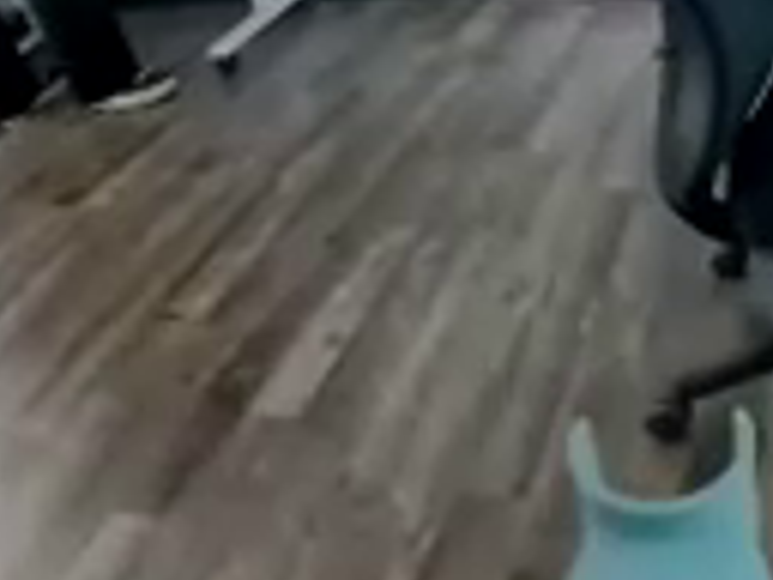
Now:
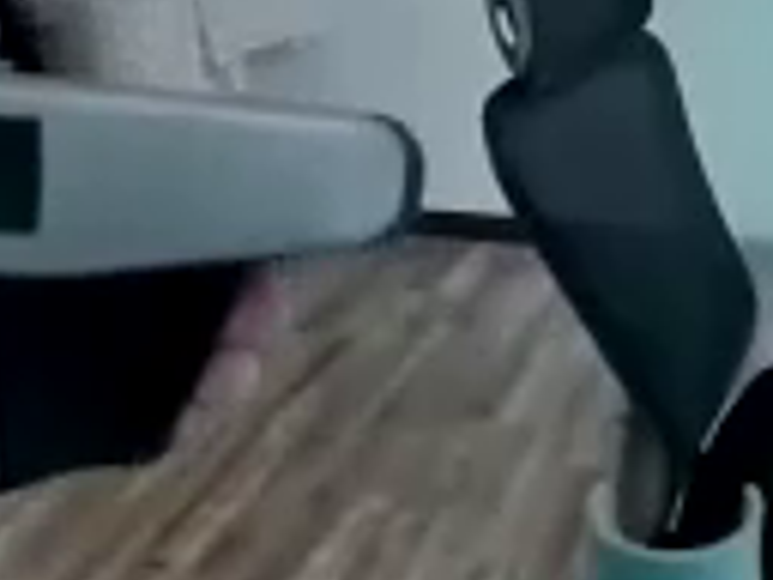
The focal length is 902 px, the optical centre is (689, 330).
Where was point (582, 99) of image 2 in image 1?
out of view
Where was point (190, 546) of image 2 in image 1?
[202, 297]
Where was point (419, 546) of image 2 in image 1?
[446, 273]
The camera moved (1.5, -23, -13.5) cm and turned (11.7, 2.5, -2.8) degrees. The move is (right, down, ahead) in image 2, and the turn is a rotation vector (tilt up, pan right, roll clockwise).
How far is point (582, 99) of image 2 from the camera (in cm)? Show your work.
Match in image 1: out of view, so can't triangulate
Depth by eye ≈ 108.7 cm
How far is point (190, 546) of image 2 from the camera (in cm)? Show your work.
Match in image 1: (202, 297)
Lens distortion: too large to triangulate
Depth by eye ≈ 168.9 cm
